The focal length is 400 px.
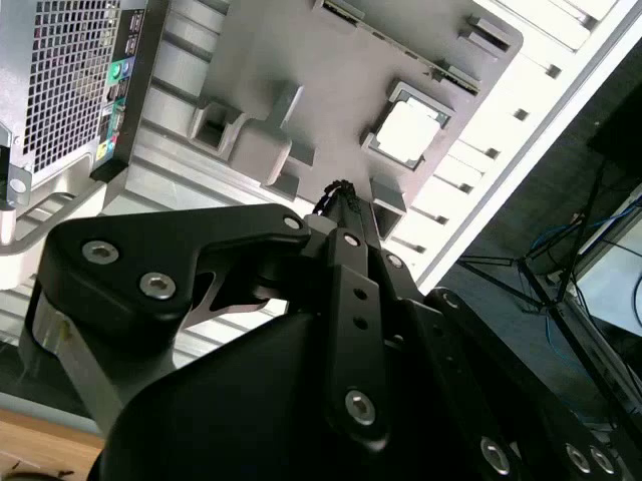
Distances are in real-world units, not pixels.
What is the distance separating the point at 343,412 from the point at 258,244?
5.2 cm

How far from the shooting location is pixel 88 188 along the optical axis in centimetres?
32.8

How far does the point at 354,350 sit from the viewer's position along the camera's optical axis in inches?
3.04

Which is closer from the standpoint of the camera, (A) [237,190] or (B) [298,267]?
(B) [298,267]

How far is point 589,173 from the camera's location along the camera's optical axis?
1.24m

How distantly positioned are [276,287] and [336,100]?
0.26 m

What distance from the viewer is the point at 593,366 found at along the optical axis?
35.88 inches

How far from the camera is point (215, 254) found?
95mm

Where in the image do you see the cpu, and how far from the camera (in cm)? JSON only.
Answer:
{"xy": [409, 134], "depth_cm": 33.5}

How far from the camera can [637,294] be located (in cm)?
131.6

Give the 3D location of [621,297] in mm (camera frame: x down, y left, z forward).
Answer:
(202, -1017, 1324)

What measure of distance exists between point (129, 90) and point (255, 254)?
0.949 feet

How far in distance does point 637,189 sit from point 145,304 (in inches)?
50.20

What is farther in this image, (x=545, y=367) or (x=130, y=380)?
(x=545, y=367)

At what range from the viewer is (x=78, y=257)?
2.87 inches

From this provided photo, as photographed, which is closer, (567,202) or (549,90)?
(549,90)

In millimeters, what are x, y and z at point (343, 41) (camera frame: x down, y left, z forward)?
(-156, -19, 314)

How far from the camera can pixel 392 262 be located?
127 mm
